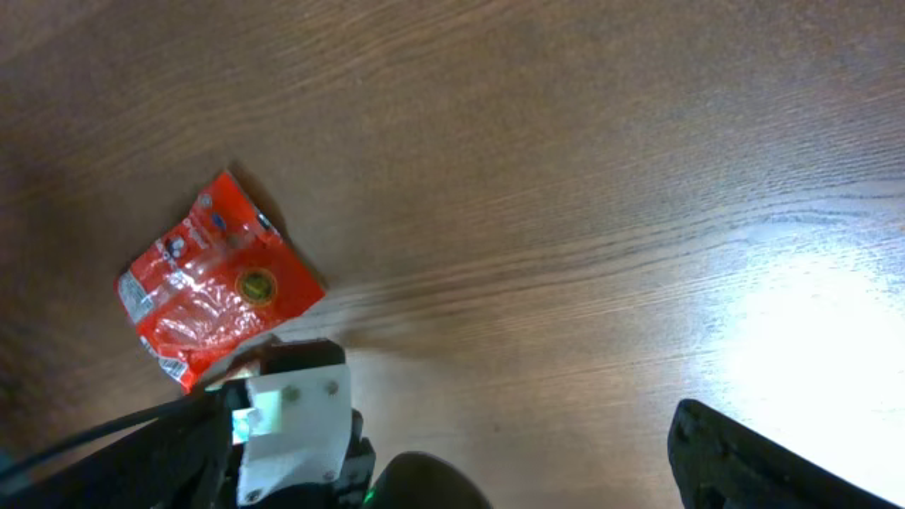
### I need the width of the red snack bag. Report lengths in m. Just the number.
0.100

